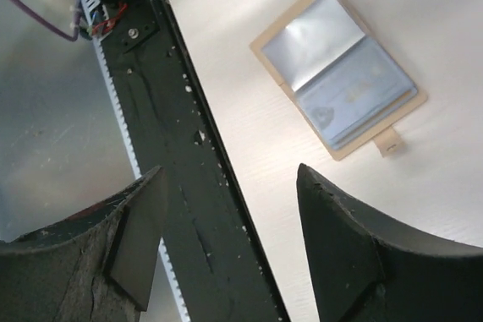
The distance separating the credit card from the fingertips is 213 millimeters.
